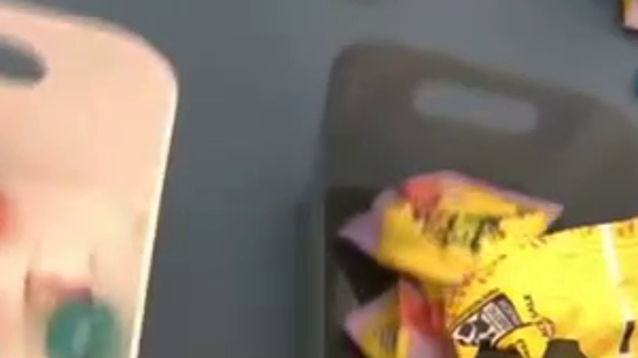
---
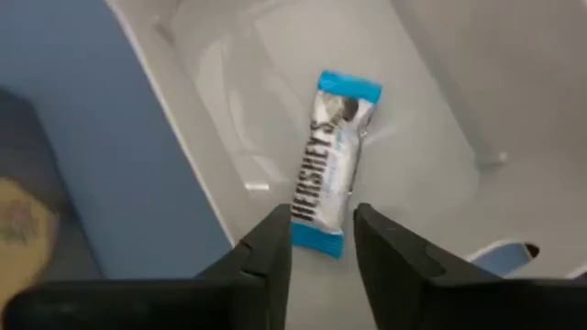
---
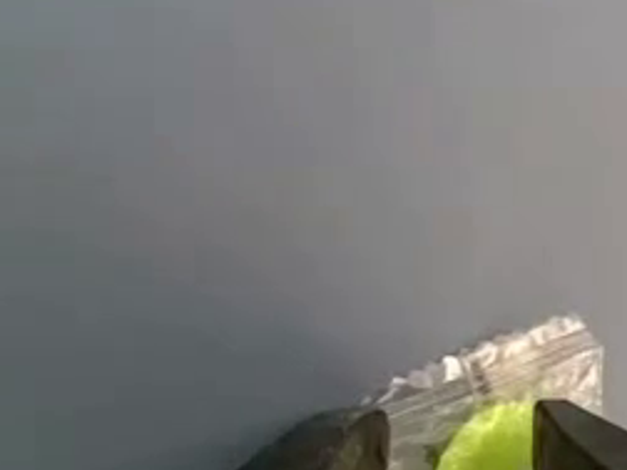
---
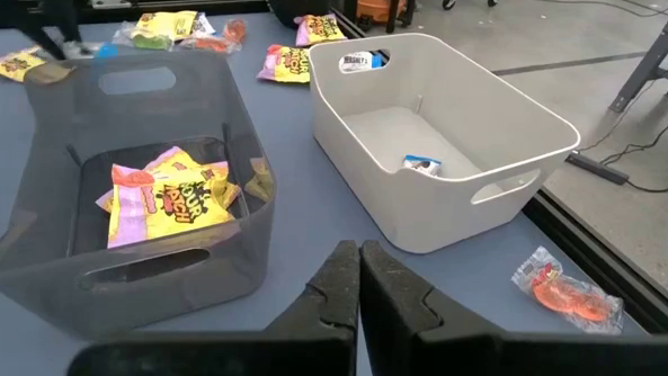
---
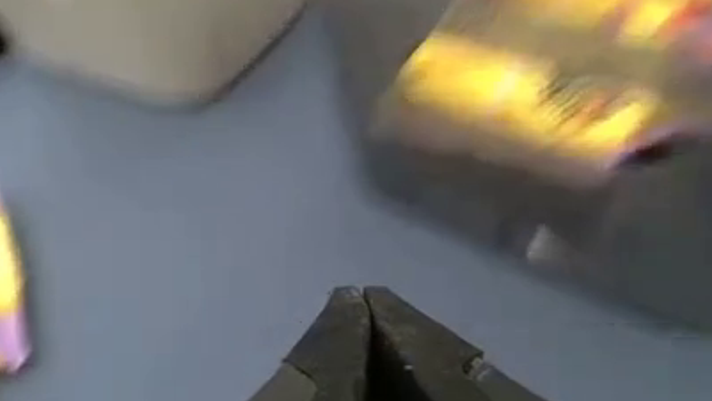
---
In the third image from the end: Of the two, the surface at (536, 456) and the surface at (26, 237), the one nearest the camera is the surface at (26, 237).
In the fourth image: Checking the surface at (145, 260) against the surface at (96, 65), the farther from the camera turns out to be the surface at (96, 65).
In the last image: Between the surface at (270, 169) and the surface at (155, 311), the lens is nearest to the surface at (155, 311).
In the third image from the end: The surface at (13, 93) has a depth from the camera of 74 millimeters.
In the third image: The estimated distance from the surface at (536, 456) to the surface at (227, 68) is 63 millimeters.
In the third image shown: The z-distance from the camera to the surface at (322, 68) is 89 millimeters.
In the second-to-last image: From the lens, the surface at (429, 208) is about 230 millimeters away.
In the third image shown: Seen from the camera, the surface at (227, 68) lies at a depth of 83 millimeters.
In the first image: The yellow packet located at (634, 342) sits 100 millimeters from the camera.
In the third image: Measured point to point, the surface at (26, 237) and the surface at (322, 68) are 35 millimeters apart.
